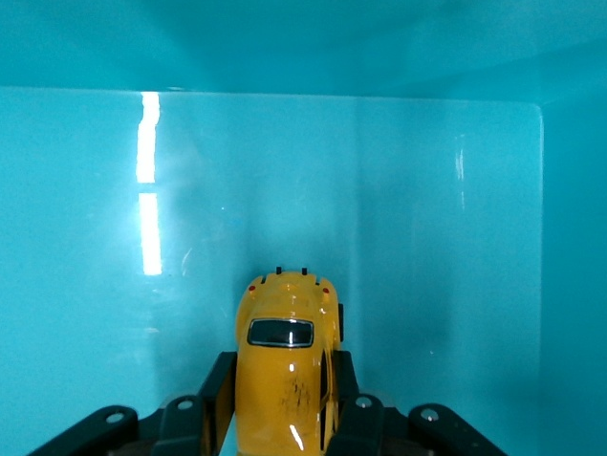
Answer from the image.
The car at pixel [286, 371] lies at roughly fourteen centimetres from the camera.
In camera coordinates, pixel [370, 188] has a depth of nineteen centimetres.
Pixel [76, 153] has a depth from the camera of seventeen centimetres.
